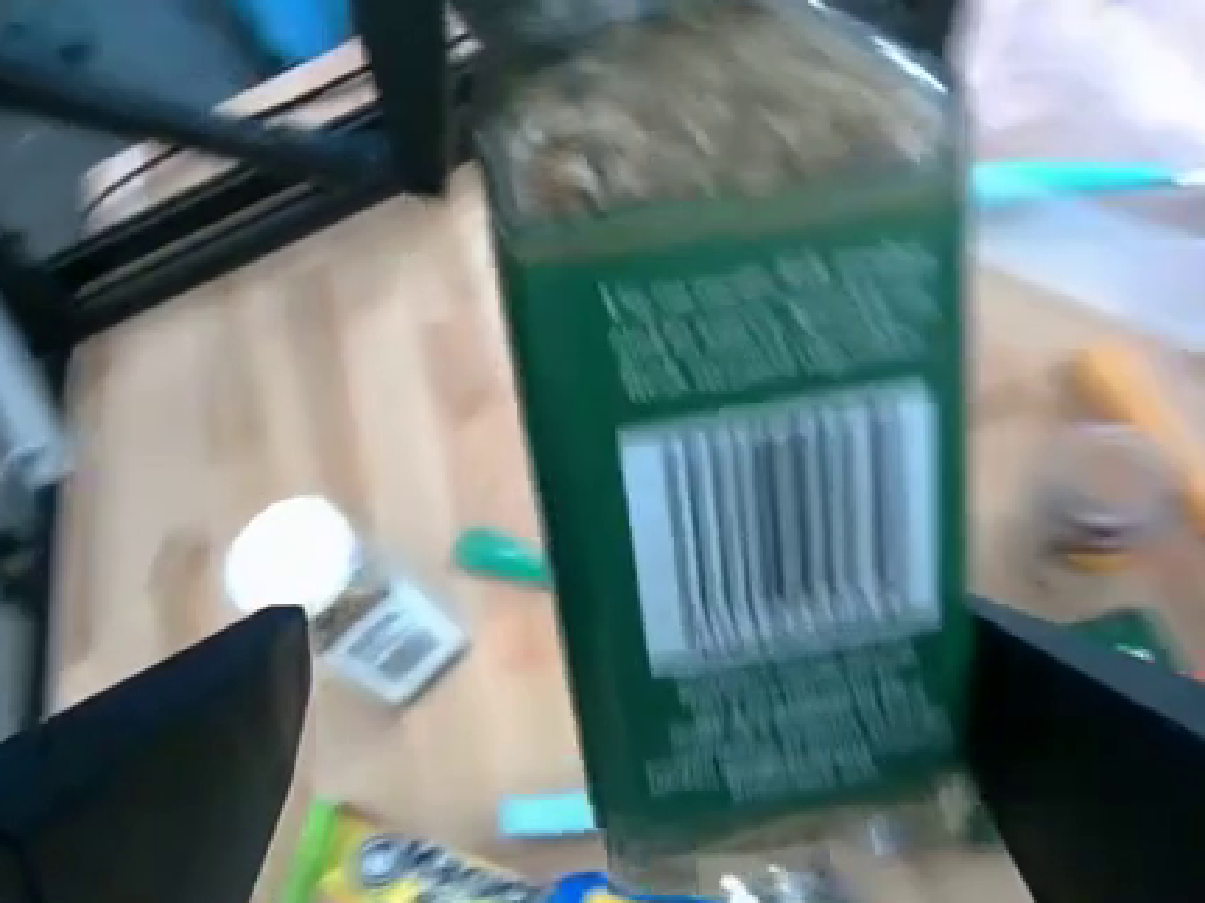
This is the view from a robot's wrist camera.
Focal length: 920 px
(1) The green box seen at (739, 339): how wide?
Solution: 0.040 m
(2) Estimate how far from the lens the small spice jar seen at (384, 633) is.
Solution: 0.348 m
(3) How far into the scene is the green box seen at (739, 339), counting from the camera?
Solution: 0.079 m
